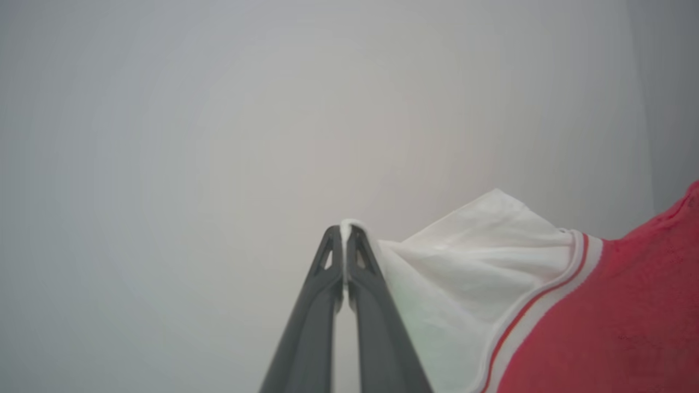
Between point (302, 96) and point (158, 225), how far is it (cm)? Use a full sentence.
The estimated distance from point (302, 96) to point (158, 225) is 28.5 cm.
In this photo, does point (158, 225) lie less than 18 cm from the point the shot was taken from?
No
What's the distance from my viewpoint to point (184, 24) (cm)? Use a full sentence.
From the viewpoint of this photo, point (184, 24) is 38.0 cm away.
Measure how far point (348, 61) and point (148, 117) are from each other. Report lengths in cm. Use a full sentence.
Measured point to point, point (348, 61) and point (148, 117) are 30.5 cm apart.
